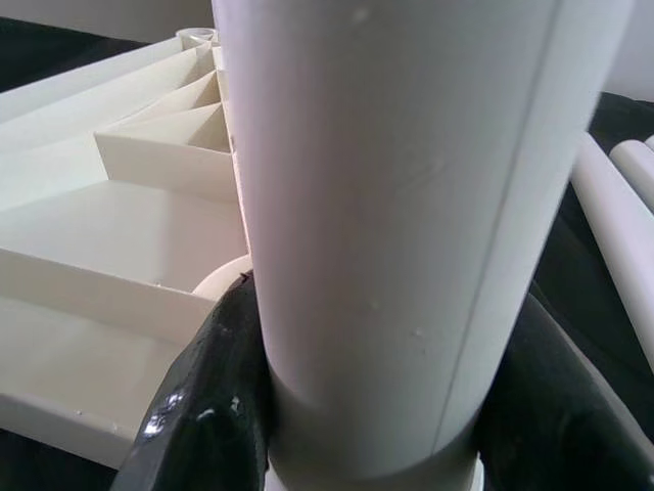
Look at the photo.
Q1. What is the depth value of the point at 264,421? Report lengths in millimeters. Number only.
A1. 63

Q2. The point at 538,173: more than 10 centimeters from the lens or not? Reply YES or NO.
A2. NO.

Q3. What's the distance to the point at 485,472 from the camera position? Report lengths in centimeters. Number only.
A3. 6.6

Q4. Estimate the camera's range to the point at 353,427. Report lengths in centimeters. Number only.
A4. 5.9

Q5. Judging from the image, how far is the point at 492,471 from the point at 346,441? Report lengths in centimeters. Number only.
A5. 2.4

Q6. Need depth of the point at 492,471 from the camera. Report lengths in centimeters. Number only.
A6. 6.3

